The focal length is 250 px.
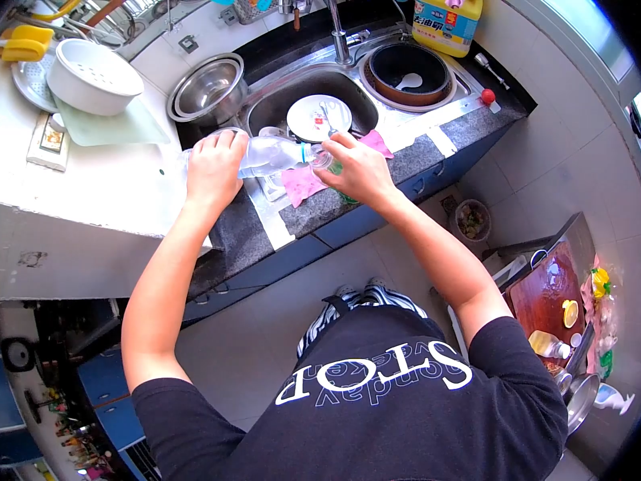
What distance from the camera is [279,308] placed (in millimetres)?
1144

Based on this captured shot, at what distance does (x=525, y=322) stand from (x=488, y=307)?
357 millimetres

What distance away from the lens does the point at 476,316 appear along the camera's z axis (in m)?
0.259

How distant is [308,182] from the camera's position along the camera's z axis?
58.2 centimetres

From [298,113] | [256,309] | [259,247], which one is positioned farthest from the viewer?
[256,309]

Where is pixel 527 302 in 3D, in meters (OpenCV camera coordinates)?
(0.509, 0.146, 0.428)

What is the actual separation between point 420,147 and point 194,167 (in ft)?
1.690

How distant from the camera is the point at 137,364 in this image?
19.3cm

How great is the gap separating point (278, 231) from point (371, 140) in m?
0.320

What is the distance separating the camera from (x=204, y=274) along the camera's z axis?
0.596 m

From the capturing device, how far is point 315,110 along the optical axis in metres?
0.714

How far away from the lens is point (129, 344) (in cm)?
20.5

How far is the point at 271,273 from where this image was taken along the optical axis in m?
1.264

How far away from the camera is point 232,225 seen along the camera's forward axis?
1.975 ft

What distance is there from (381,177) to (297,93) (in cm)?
57.8

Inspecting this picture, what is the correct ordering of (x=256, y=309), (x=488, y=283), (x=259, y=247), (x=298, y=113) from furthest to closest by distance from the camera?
(x=256, y=309), (x=298, y=113), (x=259, y=247), (x=488, y=283)

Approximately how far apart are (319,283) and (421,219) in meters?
0.989

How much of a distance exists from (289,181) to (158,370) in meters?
0.493

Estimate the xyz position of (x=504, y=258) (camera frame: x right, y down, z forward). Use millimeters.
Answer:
(930, 87, 987)

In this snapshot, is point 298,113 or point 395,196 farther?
point 298,113

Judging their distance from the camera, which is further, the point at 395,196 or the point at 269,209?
the point at 269,209

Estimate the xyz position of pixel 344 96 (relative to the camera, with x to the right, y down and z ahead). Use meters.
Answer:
(0.090, -0.492, 0.739)
